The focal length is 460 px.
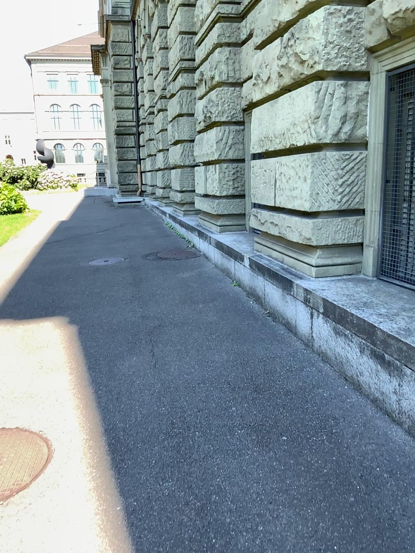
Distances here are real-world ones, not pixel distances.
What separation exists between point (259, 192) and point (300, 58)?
1315mm

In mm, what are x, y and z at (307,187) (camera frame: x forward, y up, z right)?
(3625, 650, 790)

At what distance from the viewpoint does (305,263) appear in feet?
13.1

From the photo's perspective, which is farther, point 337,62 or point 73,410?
point 337,62

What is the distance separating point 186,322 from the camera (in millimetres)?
4234

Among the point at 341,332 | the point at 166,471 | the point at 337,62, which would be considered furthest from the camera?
the point at 337,62

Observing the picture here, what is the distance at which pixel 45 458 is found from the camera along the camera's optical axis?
91.8 inches

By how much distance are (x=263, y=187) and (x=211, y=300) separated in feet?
4.13

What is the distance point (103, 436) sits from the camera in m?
2.51

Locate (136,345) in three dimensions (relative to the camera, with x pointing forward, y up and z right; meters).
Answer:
(3.77, -0.62, -0.58)

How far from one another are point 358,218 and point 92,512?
2.81 metres

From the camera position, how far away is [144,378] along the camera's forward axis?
3.18m

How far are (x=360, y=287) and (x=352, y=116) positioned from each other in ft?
4.28

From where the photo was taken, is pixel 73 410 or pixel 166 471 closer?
pixel 166 471

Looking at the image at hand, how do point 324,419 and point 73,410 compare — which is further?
point 73,410

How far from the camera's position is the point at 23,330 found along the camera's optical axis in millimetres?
4219

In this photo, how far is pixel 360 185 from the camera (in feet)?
11.8

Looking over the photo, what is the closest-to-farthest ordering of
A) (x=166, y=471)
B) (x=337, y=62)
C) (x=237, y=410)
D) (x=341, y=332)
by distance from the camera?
(x=166, y=471), (x=237, y=410), (x=341, y=332), (x=337, y=62)

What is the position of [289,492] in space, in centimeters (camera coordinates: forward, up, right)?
(200, -97, 36)

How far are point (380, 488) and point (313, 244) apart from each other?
206 centimetres

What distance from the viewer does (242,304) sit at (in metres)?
4.62

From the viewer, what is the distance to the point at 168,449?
236cm

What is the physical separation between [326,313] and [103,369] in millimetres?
1647
